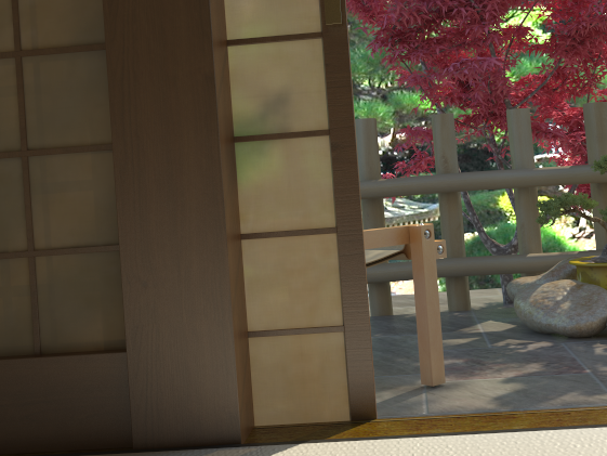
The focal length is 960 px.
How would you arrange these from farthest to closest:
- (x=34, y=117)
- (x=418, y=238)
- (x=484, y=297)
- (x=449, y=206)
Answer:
(x=484, y=297) > (x=449, y=206) > (x=418, y=238) > (x=34, y=117)

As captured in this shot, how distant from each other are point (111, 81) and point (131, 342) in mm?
621

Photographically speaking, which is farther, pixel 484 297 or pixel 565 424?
pixel 484 297

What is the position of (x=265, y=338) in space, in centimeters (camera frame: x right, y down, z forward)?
(-10, 28, 248)

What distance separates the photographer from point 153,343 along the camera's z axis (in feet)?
7.57

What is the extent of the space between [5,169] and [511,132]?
3.13 meters

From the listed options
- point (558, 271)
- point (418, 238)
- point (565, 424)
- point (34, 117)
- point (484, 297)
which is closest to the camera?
point (565, 424)

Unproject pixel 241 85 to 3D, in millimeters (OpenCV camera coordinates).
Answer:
(-159, -368, 2458)

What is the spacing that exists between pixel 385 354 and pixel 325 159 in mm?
1624

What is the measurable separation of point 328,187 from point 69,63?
719mm

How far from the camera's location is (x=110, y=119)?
229 cm

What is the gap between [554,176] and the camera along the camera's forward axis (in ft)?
15.7

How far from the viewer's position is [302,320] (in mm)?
2471

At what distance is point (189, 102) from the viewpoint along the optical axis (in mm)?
2268

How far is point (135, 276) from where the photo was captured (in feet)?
7.56

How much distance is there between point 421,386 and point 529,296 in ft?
3.68

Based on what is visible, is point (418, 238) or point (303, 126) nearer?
point (303, 126)

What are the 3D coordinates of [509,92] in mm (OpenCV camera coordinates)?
(1170, -768, 5387)

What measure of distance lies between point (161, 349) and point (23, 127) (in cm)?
66

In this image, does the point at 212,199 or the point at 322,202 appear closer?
the point at 212,199

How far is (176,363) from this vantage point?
2.30m

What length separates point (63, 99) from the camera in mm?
2395

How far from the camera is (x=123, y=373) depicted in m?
2.36
